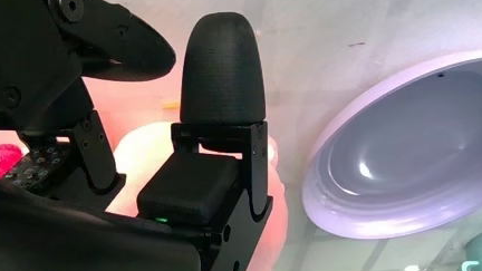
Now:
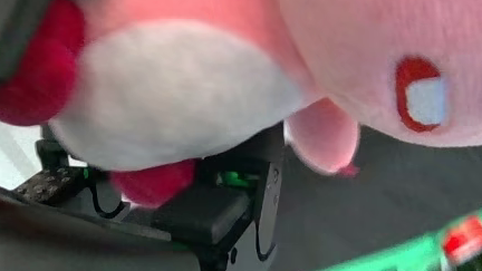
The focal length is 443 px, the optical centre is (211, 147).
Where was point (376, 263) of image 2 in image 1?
out of view
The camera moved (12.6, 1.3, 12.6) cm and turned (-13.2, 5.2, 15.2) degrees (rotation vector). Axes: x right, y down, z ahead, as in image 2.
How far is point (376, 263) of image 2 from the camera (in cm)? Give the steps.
In image 1: out of view, so can't triangulate
Depth ≈ 83.8 cm
